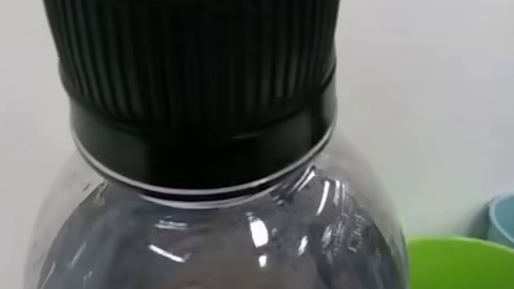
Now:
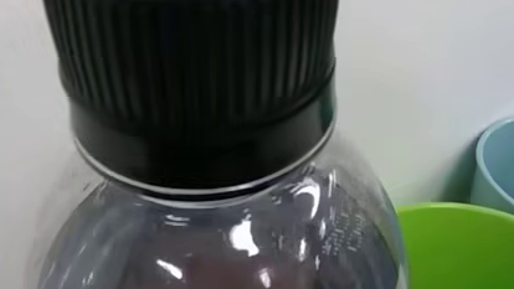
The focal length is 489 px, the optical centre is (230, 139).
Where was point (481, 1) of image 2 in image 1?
[492, 93]
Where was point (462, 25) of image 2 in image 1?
[478, 107]
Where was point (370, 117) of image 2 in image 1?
[409, 159]
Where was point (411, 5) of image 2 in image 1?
[442, 85]
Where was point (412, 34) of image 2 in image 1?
[442, 105]
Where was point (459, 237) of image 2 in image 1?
[473, 267]
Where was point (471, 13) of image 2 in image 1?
[485, 99]
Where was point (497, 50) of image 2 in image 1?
[505, 133]
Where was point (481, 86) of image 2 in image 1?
[493, 159]
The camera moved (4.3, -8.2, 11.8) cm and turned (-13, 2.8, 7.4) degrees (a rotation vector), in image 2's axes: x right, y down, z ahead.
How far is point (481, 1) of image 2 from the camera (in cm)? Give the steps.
Same point in image 1: (492, 93)
Lens distortion: small
With the camera's turn undone = (492, 93) rotated by (13, -2.8, -7.4) degrees = (460, -54)
Disparity in y = -54 - 1 = -55 px
Pixels from centre = -54 - 139 = -193 px
Depth = (focal length · move down - pixels from centre · move ahead) / disparity = (489 · (-8.2) - (-193) · 11.8) / (-55) = (-4009.8 - (-2277.4)) / (-55) = -1732.4 / (-55) = 31.5 cm
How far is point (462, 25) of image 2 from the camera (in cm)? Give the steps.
Same point in image 1: (478, 107)
Lens distortion: small
With the camera's turn undone = (478, 107) rotated by (13, -2.8, -7.4) degrees = (446, -37)
Disparity in y = -37 - 25 = -62 px
Pixels from centre = -37 - 139 = -176 px
Depth = (focal length · move down - pixels from centre · move ahead) / disparity = (489 · (-8.2) - (-176) · 11.8) / (-62) = (-4009.8 - (-2076.8)) / (-62) = -1933 / (-62) = 31.2 cm
